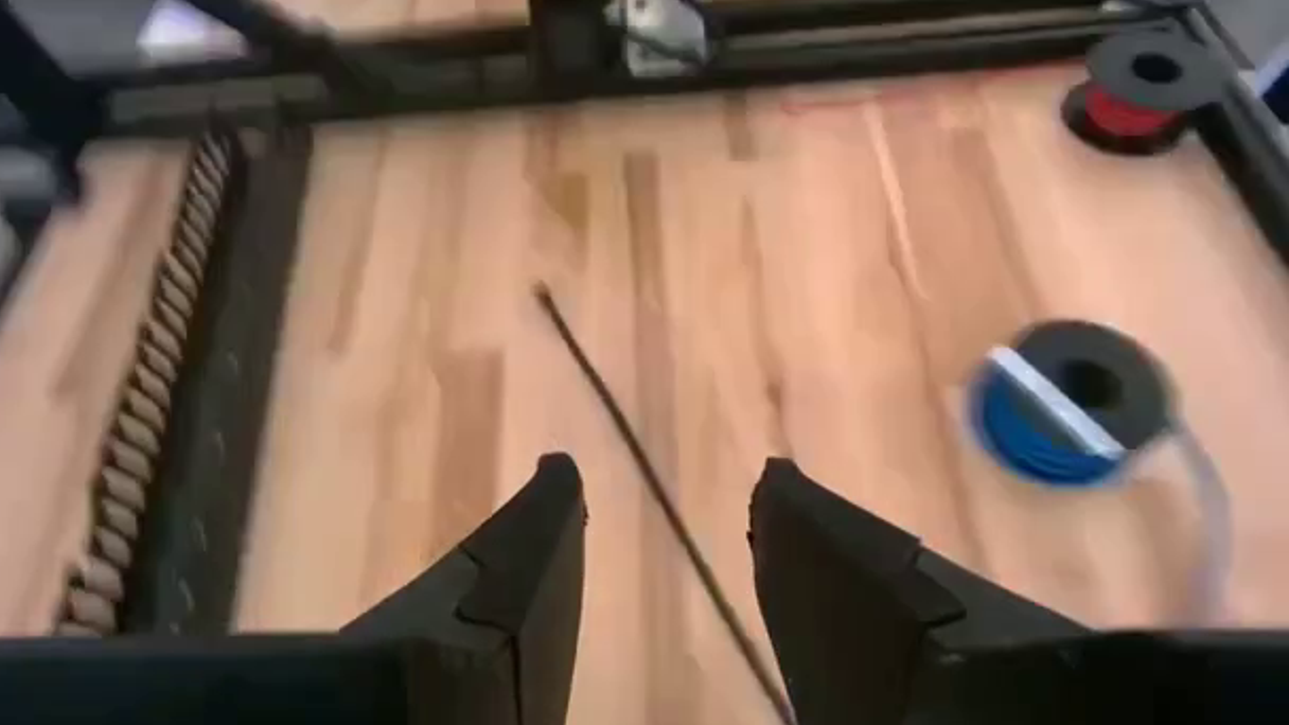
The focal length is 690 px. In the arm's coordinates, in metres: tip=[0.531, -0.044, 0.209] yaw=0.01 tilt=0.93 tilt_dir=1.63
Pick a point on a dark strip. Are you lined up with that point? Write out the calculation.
Dark strip: at (702, 567)
Spot straight below the gripper: (663, 686)
Offset right in the picture ≈ 0.019 m
Offset up in the picture ≈ 0.049 m
Picture right, in the arm's axes = (cos(yaw), sin(yaw)) = (cos(0.01), sin(0.01)) = (1.000, 0.010)
Picture up, in the arm's axes = (-sin(yaw), cos(yaw)) = (-0.010, 1.000)
Move = offset right × picture right + offset up × picture up = 0.019 × (1.000, 0.010) + 0.049 × (-0.010, 1.000) = (0.019, 0.049) m
New position = tip + move = (0.531, -0.044) + (0.019, 0.049) = (0.550, 0.005) m
Distance to move = √(0.019² + 0.049²) = 0.053 m
Lined up (within 0.02 m)? 0.053 ≥ 0.02, so no
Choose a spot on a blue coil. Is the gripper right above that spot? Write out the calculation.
Blue coil: at (1050, 461)
Spot straight below the gripper: (663, 686)
Offset right in the picture ≈ 0.172 m
Offset up in the picture ≈ 0.085 m
Picture right, in the arm's axes = (cos(yaw), sin(yaw)) = (cos(0.01), sin(0.01)) = (1.000, 0.010)
Picture up, in the arm's axes = (-sin(yaw), cos(yaw)) = (-0.010, 1.000)
Move = offset right × picture right + offset up × picture up = 0.172 × (1.000, 0.010) + 0.085 × (-0.010, 1.000) = (0.171, 0.087) m
New position = tip + move = (0.531, -0.044) + (0.171, 0.087) = (0.702, 0.043) m
Distance to move = √(0.171² + 0.087²) = 0.192 m
Lined up (within 0.02 m)? 0.192 ≥ 0.02, so no
